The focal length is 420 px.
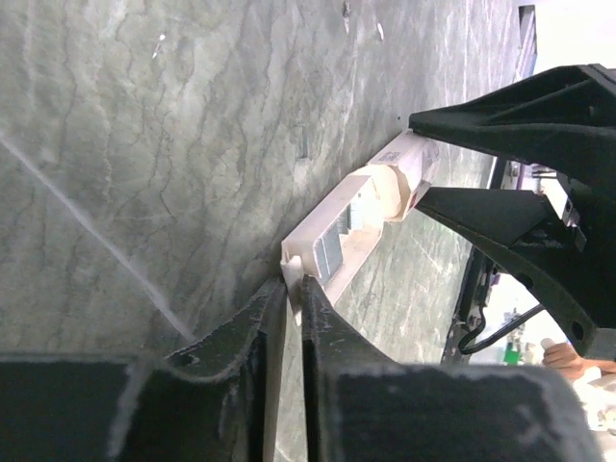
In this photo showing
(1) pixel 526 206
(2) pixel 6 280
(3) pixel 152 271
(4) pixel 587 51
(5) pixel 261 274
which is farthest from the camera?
(4) pixel 587 51

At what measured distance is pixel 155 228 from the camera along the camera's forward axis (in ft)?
0.35

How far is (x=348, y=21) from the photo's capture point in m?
0.17

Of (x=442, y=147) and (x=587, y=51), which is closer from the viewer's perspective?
(x=442, y=147)

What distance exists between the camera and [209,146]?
11.7 centimetres

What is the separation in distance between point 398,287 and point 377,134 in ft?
0.34

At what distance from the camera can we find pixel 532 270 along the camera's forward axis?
0.19 m

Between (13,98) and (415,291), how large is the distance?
0.844 ft

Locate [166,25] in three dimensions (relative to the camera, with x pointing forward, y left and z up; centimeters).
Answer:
(10.1, 3.4, 5.0)

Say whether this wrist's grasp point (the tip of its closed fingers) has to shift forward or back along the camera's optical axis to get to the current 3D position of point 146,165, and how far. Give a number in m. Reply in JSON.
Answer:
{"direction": "back", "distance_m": 0.047}

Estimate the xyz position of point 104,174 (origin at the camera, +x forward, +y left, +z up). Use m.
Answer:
(0.093, 0.046, 0.013)

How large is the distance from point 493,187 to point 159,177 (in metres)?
0.42

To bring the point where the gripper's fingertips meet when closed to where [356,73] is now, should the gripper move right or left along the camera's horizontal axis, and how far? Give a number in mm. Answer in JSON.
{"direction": "right", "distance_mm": 26}

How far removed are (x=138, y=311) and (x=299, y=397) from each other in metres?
0.10

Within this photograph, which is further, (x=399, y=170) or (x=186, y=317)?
(x=399, y=170)

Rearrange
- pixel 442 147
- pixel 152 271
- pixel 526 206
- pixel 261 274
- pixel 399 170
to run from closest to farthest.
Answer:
pixel 152 271 → pixel 261 274 → pixel 399 170 → pixel 526 206 → pixel 442 147

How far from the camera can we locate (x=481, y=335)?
1.539ft

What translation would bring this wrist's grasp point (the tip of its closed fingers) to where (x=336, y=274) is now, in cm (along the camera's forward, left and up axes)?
(1.6, -1.7, 0.1)

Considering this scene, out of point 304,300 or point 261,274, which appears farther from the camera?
point 261,274

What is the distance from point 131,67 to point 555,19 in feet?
1.91

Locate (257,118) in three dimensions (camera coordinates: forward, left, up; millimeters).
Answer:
(132, 16, 35)

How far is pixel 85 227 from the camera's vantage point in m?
0.09

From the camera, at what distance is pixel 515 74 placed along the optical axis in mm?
476

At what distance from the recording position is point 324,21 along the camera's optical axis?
0.15 metres

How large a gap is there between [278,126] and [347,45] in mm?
56

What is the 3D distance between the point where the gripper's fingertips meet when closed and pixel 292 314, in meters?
0.02

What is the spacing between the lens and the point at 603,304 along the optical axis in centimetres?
16.5
